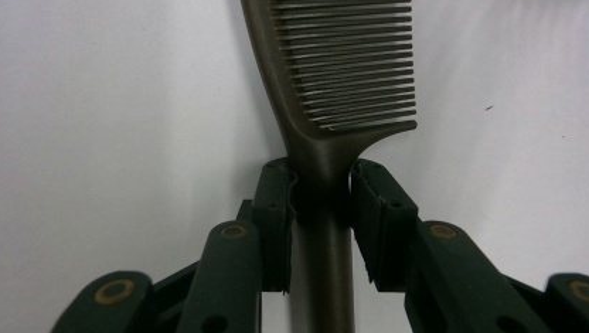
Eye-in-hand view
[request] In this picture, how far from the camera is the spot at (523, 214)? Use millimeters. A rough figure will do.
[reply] About 138 mm.
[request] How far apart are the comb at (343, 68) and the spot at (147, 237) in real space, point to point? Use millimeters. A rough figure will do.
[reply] About 83 mm.
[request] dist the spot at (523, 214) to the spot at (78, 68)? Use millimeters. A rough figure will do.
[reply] About 179 mm.
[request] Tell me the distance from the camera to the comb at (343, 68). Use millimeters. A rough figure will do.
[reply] About 77 mm.
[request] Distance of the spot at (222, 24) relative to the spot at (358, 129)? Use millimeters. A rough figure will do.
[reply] About 49 mm.
